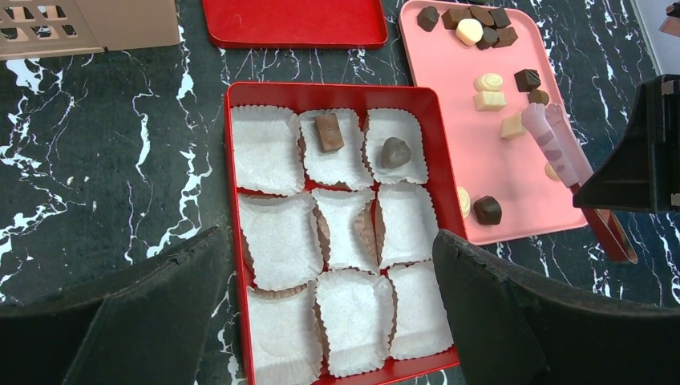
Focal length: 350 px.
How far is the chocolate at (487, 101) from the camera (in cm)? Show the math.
Real span ≈ 3.7 cm
Edges: (475, 101), (505, 101)
Apparent span = 505 − 475 = 30 px
Depth = focal length × real span ÷ apparent span = 350 × 3.7 ÷ 30 = 43.2 cm
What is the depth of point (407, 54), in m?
0.404
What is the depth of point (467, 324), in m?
0.111
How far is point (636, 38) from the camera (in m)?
0.570
